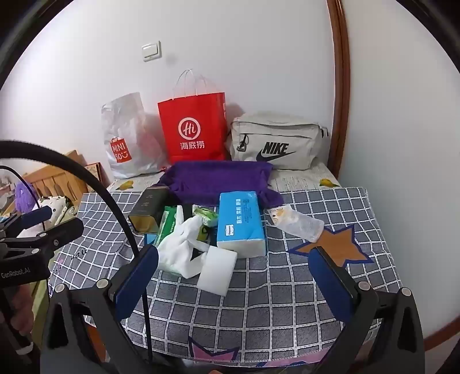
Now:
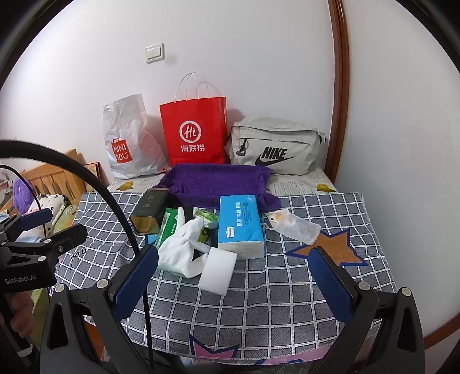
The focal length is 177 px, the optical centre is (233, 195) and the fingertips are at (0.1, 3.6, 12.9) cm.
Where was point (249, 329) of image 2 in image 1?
[250, 331]
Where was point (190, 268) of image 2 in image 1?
[188, 268]
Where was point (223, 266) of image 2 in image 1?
[223, 265]
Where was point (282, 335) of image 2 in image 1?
[284, 336]
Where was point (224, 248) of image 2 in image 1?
[223, 247]
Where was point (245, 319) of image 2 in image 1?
[245, 320]
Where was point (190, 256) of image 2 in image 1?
[188, 256]
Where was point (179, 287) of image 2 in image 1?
[178, 288]
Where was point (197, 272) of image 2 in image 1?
[196, 272]
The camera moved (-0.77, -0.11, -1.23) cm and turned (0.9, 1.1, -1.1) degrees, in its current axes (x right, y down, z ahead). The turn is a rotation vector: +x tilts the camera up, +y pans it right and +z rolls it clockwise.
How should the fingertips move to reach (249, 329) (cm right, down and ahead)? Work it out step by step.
Same point in image 1: (250, 331)
Lens distortion: too large to triangulate
Depth ≈ 22.0 cm
Right of the camera ≈ 2.5 cm
Down from the camera ≈ 21.1 cm
From the fingertips = (right, down, depth) - fingertips = (2.5, 21.1, 22.0) - (0.1, 3.6, 12.9) = (2.4, 17.5, 9.1) cm
Between the fingers? no
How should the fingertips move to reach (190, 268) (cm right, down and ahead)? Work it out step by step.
Same point in image 1: (188, 268)
Lens distortion: small
Corrected for the turn = (188, 268) rotated by (-0.9, -1.1, 1.1) degrees = (183, 271)
Disparity in x = 183 - 190 = -7 px, too small to triangulate
Depth ≈ 27.6 cm
Right of the camera ≈ -7.4 cm
Down from the camera ≈ 12.4 cm
From the fingertips = (right, down, depth) - fingertips = (-7.4, 12.4, 27.6) - (0.1, 3.6, 12.9) = (-7.5, 8.8, 14.7) cm
Between the fingers? no
